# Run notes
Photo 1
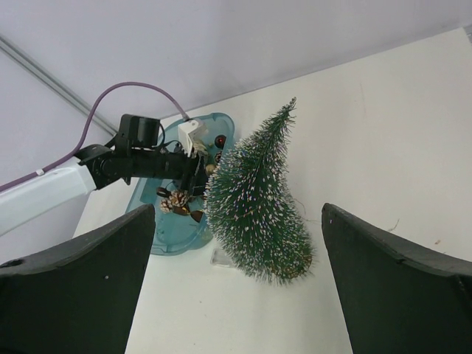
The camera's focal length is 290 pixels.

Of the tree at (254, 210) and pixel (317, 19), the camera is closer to the tree at (254, 210).
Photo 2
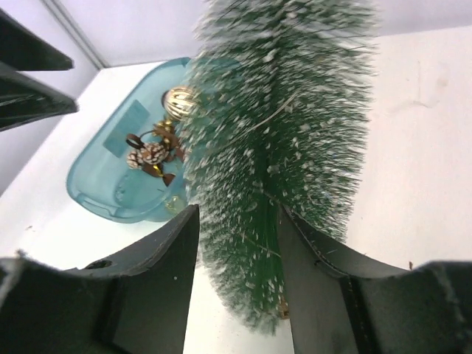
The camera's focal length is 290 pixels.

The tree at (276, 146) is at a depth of 15.1 cm.
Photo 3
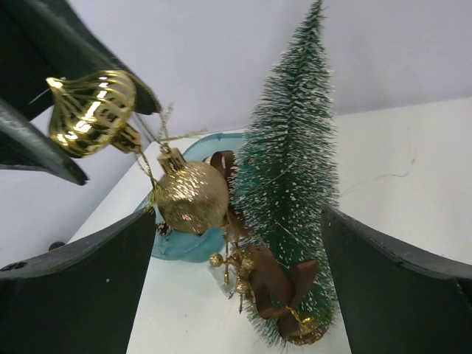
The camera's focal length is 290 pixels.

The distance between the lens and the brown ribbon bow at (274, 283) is 24.0 cm.
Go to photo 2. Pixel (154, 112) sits 64.2 cm from the camera.
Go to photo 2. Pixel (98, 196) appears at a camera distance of 53.9 cm.
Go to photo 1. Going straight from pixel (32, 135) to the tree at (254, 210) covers 91.1 cm.
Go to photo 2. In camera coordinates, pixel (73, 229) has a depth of 55.1 cm.
